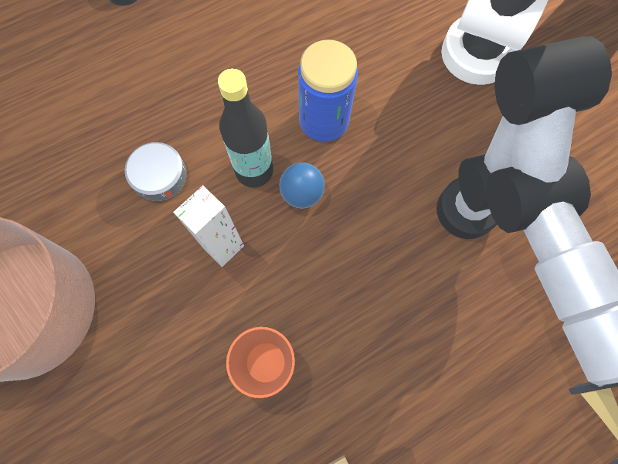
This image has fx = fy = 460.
What is the depth value of the jar at (326, 89) in mm?
~594 millimeters.

What is the depth value of the can at (155, 171) in mm?
~675 millimeters.

What is the depth value of point (261, 349) in mm?
~634 millimeters.

What is the depth value of the ball at (302, 185) in mm?
~640 millimeters.

What is the depth value of the bottle at (244, 131) in mm?
~557 millimeters.

What is the depth value of point (600, 435) in mm?
~611 millimeters.

Estimate, in the real 3D scene, the distance from the ball at (302, 185) to the jar at (326, 89). Report lengths in mm.
~132 millimeters.

